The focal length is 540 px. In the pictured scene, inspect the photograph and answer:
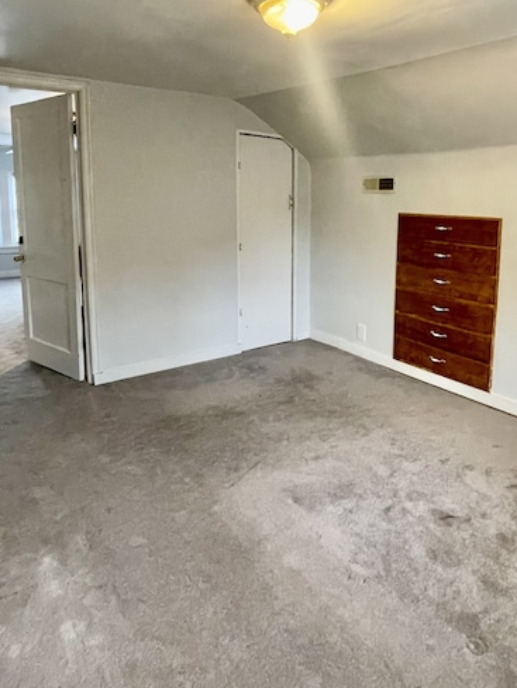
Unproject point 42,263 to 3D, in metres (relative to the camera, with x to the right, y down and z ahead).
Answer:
(-1.67, -0.65, 4.21)

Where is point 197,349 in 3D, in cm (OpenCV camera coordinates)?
(-50, 1, 457)

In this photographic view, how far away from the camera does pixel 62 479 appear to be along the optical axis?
2.94m

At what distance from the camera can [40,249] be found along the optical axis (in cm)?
420

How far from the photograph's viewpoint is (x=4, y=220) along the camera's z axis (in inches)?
335

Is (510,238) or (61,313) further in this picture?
(61,313)

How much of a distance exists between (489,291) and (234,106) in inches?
96.6

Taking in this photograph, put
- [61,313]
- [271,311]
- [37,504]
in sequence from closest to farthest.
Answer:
[37,504], [61,313], [271,311]

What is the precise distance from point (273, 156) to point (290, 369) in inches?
72.9

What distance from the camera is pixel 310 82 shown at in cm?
340

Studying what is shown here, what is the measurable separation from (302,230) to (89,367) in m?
2.22

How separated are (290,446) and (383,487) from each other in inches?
24.2

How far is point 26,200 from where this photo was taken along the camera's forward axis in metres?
4.19

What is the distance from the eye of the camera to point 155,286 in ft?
13.8

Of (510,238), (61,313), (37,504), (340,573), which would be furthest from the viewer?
(61,313)

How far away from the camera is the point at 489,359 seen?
362 cm

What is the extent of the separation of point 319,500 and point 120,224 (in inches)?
94.5

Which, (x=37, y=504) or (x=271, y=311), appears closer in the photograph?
(x=37, y=504)

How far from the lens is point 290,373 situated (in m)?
4.34

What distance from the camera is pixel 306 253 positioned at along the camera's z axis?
197 inches

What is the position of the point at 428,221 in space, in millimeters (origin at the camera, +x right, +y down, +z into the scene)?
(1253, -911, 3780)

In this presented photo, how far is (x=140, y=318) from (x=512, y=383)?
106 inches

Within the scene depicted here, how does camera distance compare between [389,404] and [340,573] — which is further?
[389,404]
